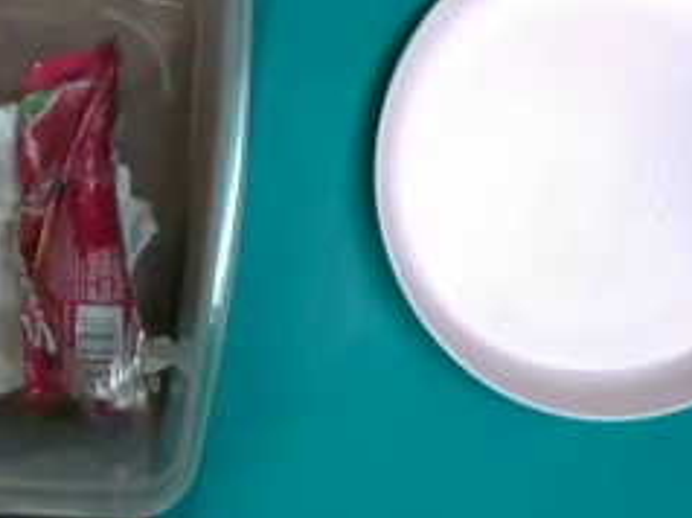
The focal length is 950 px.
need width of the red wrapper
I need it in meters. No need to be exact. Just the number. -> 0.04
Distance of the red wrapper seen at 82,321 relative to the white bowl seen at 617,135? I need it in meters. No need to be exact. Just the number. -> 0.22
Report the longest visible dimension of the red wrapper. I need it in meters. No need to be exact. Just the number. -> 0.13
